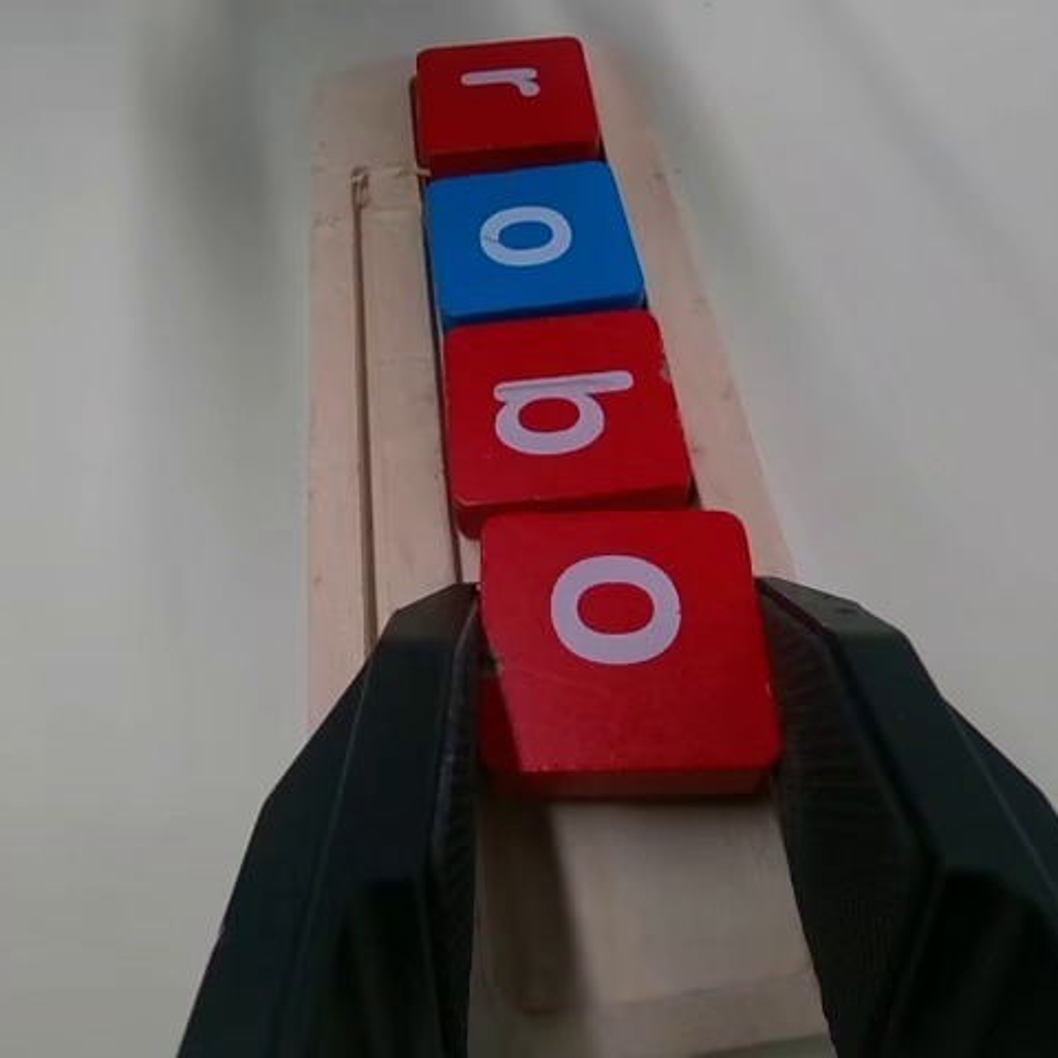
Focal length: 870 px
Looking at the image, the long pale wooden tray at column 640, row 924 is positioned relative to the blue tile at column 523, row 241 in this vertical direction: down.
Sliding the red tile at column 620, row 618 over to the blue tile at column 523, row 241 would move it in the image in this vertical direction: up.
